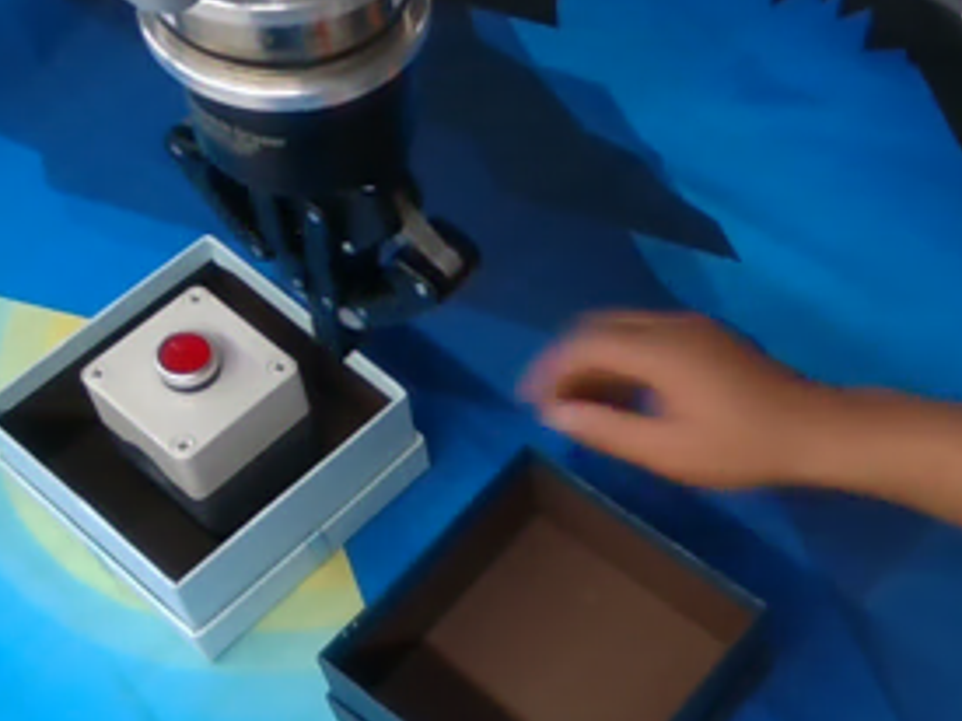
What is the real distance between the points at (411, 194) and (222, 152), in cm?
6.6
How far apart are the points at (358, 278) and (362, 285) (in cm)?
0.5
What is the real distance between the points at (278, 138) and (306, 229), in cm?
6.1
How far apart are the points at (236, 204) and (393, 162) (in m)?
0.091
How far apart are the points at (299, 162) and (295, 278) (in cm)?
10.1
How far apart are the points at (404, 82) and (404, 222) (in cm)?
5.2
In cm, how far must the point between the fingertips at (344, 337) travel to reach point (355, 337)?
2.4
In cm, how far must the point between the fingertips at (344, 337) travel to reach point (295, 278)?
4.8
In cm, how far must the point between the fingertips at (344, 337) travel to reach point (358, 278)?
5.4
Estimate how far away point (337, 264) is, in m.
0.582
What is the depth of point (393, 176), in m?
0.541
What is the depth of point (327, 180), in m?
0.522
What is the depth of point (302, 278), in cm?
60.5
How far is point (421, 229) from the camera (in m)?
0.555
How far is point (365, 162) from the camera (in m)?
0.524
